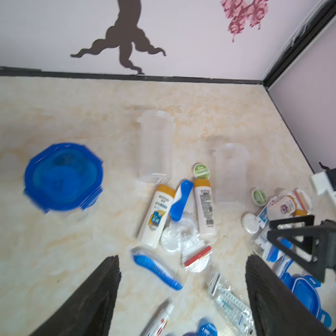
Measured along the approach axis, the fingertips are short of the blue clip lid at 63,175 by 13.9 cm.
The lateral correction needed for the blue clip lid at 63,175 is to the left.
